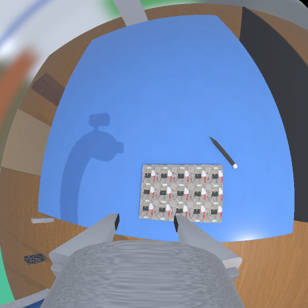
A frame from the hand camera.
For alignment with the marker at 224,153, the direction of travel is right.
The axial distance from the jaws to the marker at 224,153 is 27.3 cm.
